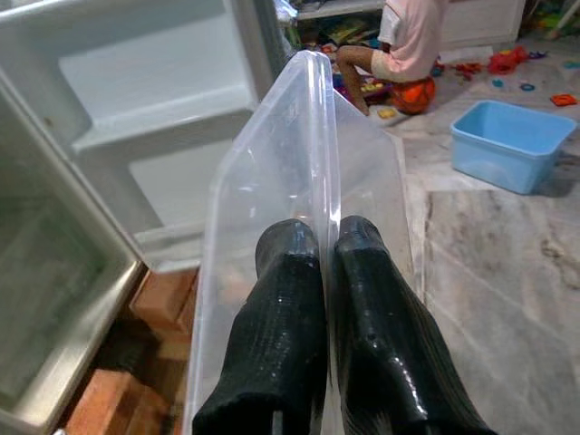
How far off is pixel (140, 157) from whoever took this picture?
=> 64.3 cm
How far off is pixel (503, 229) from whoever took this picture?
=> 109.8 cm
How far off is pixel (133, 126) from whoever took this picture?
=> 60.0 cm
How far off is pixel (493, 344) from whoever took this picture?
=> 87.5 cm
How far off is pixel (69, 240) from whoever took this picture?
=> 77.6 cm
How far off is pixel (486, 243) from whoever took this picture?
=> 107.6 cm
